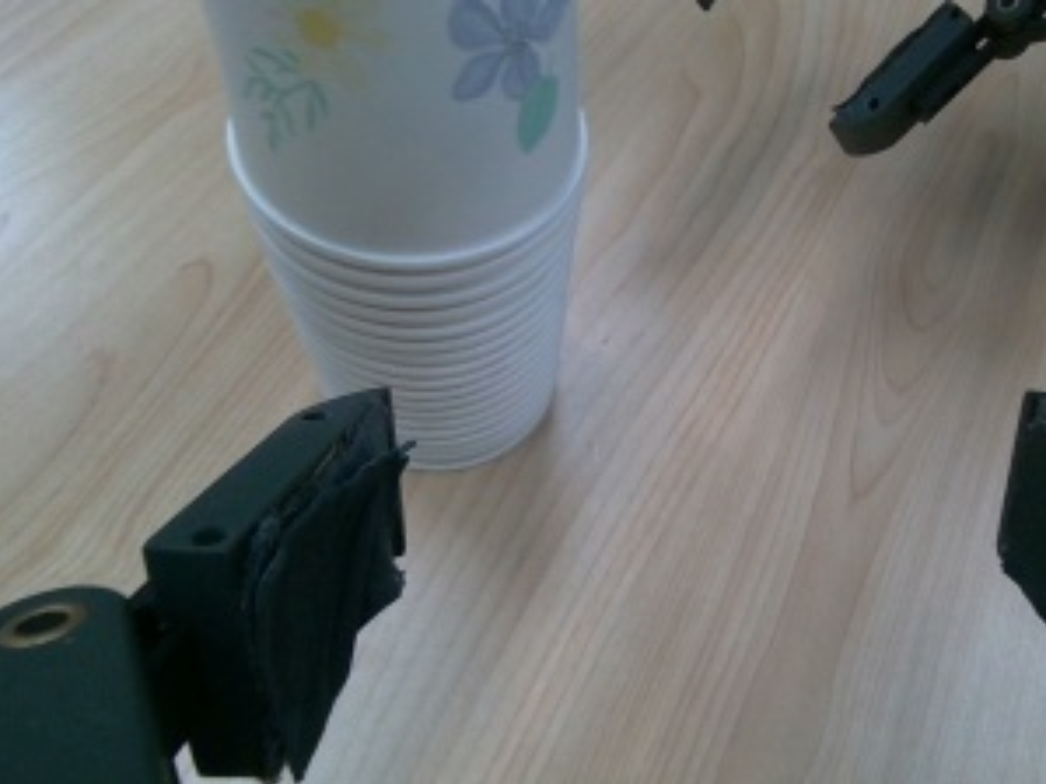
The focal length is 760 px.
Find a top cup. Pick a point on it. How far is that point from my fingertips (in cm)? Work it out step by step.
Where the fingertips would meet: at (691, 470), depth ≈ 11.4 cm
Top cup: at (407, 138), depth ≈ 12.1 cm
Forward = object depth − fingertip depth = 12.1 − 11.4 = 0.7 cm
Right of the fingertips ≈ -4.5 cm
Down from the fingertips ≈ -5.3 cm
Distance = √(forward² + right² + down²) = √(0.7² + (-4.5)² + (-5.3)²) = 7.0 cm
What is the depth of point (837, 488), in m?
0.240
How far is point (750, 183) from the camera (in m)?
0.299
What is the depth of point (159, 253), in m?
0.245
